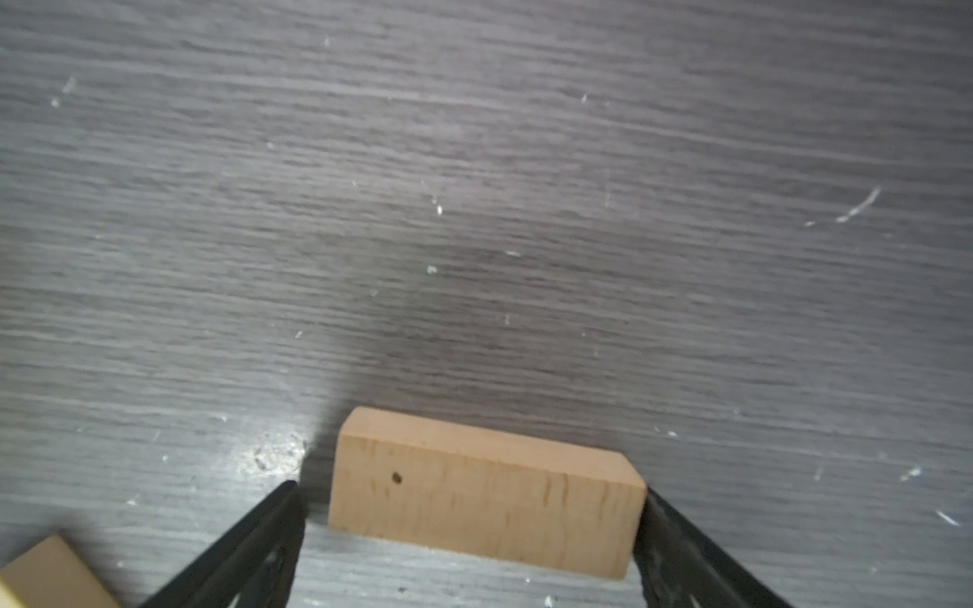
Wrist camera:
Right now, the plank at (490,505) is 1.5cm from the gripper tips.
